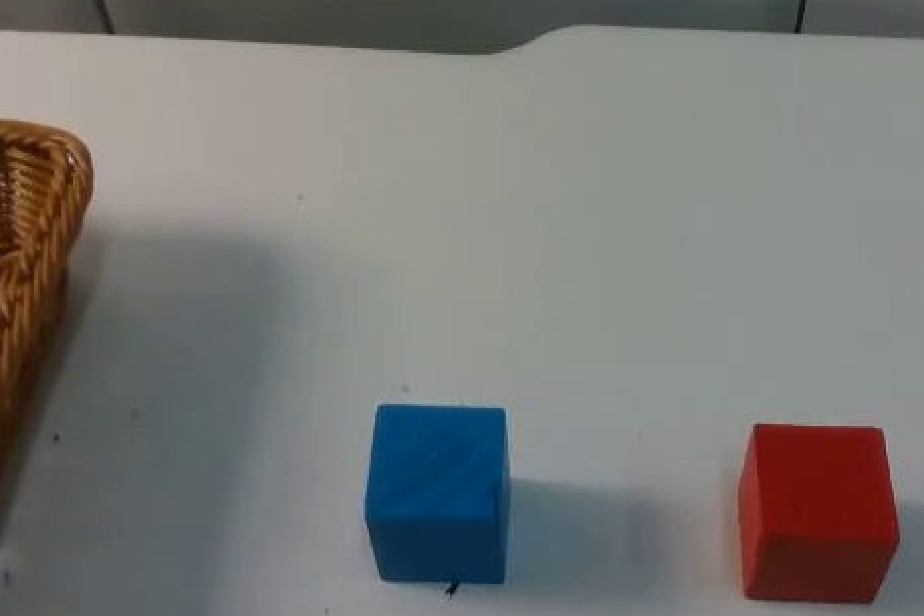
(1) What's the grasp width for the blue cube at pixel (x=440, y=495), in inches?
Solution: About 1.9in
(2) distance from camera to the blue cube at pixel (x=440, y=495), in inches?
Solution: About 16.6in
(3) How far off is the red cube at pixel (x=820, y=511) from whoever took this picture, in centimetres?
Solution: About 41.9cm
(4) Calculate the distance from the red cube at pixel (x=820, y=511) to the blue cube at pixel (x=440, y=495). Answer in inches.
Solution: About 5.1in
